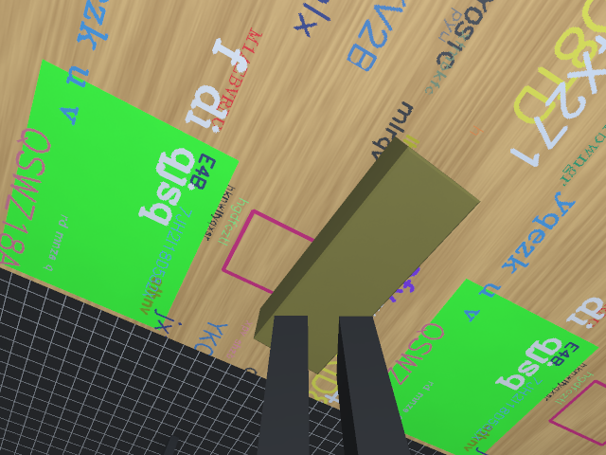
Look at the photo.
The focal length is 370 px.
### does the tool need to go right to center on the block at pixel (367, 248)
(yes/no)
Yes

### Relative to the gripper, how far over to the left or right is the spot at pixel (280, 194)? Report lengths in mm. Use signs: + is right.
-17

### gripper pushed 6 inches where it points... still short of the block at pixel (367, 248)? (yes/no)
No

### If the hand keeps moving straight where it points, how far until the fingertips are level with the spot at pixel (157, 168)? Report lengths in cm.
9.7

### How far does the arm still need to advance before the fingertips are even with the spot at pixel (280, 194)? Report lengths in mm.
95

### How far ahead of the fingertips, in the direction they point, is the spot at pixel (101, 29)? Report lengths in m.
0.097

